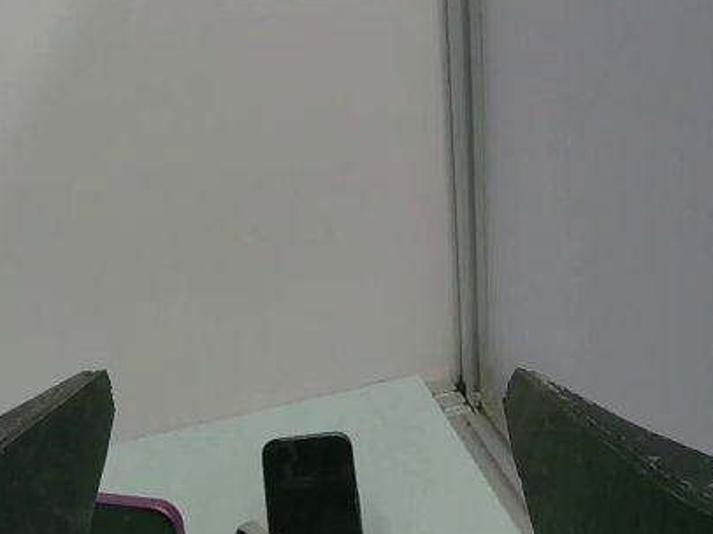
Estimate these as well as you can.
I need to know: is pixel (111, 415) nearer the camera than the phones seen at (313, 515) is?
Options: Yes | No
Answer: Yes
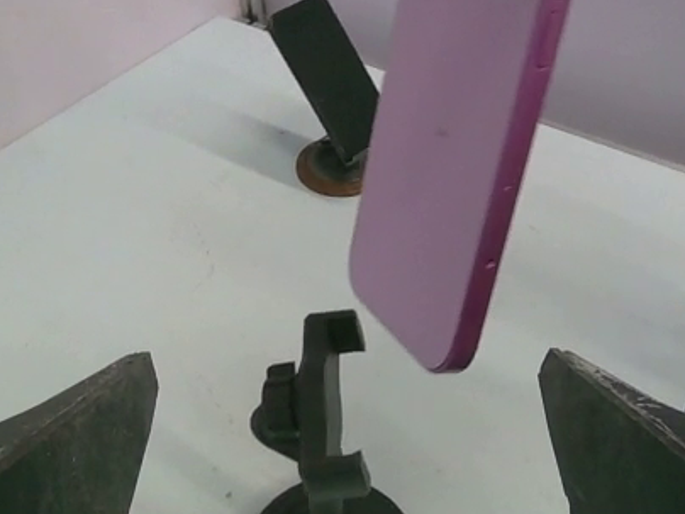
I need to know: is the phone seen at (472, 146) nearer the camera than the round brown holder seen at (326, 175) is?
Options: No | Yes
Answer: Yes
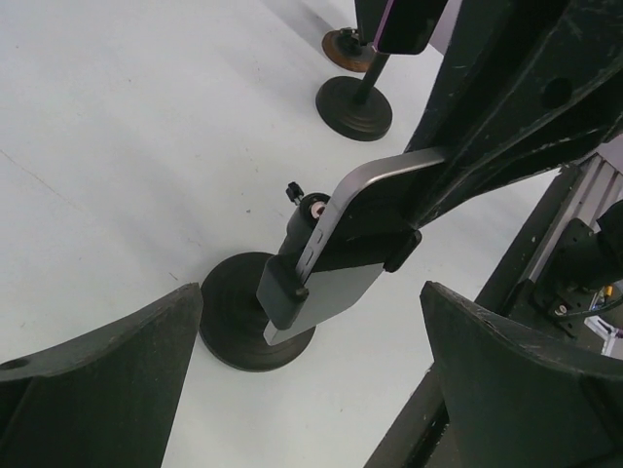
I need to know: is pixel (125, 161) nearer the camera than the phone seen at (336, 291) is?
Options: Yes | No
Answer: No
